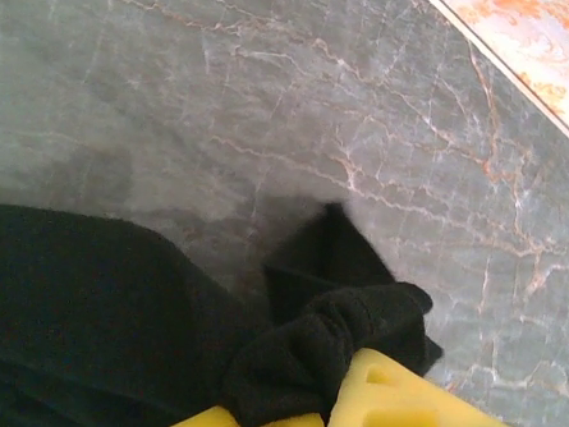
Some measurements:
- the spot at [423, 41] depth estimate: 0.249 m.
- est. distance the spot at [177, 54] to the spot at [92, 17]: 0.034 m.
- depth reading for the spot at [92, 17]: 0.197 m.
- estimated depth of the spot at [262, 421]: 0.075 m.
